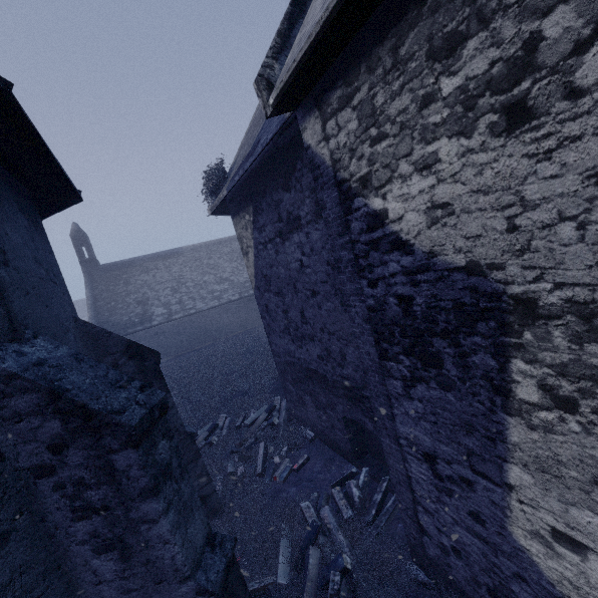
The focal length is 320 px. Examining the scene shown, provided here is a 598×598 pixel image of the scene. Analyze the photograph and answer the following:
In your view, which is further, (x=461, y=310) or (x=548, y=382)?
(x=461, y=310)

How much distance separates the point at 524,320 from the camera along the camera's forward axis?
2290mm

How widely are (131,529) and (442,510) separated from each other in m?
3.43

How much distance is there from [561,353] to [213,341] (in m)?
25.5

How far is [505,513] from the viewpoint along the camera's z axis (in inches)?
118

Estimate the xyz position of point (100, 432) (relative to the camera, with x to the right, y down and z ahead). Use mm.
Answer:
(-1770, 1198, 2910)

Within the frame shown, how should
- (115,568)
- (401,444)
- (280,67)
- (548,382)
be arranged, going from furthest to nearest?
(401,444), (280,67), (115,568), (548,382)

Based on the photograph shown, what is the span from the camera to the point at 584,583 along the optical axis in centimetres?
248

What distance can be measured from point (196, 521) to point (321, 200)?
13.1 feet

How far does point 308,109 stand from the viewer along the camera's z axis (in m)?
3.79

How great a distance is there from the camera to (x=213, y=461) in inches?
349

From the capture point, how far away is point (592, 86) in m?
1.63

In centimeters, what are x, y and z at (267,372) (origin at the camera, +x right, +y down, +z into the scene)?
(-145, 341, 1486)

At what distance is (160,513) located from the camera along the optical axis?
10.0ft

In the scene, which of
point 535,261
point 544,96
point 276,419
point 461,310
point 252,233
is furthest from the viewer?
point 276,419

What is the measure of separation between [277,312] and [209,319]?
20770mm

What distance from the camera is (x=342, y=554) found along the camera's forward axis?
4.91 metres

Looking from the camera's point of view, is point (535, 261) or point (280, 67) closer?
point (535, 261)

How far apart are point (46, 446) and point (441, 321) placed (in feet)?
12.3

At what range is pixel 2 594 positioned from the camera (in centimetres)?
272

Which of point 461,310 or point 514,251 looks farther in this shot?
point 461,310

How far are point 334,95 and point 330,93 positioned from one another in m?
0.08

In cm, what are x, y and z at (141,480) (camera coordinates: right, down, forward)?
(-146, 169, 302)
